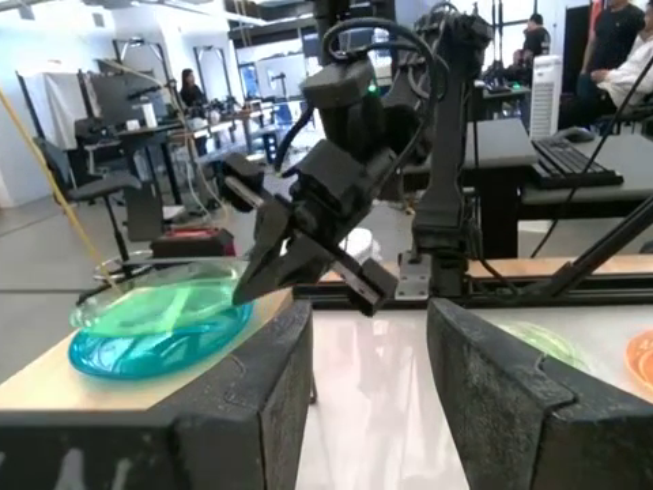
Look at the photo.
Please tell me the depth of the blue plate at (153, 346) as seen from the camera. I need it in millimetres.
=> About 351 mm
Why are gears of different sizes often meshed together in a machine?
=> They change the speed and turning force passed from one shaft to another.
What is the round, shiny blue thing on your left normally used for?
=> Serving or holding food
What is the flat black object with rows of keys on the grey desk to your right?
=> A computer keyboard
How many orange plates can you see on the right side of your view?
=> There is one, partly cut off by the edge of the view.
